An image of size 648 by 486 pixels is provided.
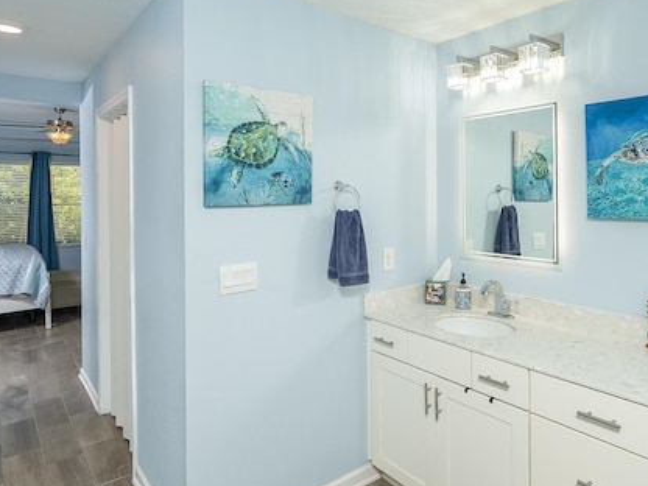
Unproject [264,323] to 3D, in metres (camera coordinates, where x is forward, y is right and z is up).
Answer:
(2.11, -0.26, -0.35)

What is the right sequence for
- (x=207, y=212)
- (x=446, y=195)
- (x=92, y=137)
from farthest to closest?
1. (x=92, y=137)
2. (x=446, y=195)
3. (x=207, y=212)

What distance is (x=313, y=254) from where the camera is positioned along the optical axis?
2.23 m

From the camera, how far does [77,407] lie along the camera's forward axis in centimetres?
355

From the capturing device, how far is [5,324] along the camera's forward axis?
19.1 feet

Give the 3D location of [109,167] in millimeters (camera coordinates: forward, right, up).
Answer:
(3190, -1414, 514)

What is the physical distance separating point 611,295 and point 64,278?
6344 millimetres

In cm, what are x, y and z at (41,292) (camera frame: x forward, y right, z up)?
(547, -311, -52)

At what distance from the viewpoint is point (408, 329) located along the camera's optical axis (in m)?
2.18

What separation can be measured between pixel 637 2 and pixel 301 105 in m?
1.49

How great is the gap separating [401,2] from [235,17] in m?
0.77

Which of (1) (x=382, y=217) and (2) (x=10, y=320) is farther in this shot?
(2) (x=10, y=320)

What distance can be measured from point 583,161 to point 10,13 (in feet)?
9.30

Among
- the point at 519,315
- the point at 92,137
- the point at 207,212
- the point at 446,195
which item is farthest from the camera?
the point at 92,137

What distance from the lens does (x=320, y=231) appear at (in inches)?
88.1

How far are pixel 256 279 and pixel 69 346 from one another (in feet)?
12.5

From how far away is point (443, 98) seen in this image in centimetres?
263

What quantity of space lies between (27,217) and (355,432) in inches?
256

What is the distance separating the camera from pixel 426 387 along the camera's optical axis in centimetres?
211

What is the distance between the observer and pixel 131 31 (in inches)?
96.1

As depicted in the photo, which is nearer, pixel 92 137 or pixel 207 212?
pixel 207 212

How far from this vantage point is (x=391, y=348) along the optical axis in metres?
2.31

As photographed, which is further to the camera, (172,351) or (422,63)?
(422,63)
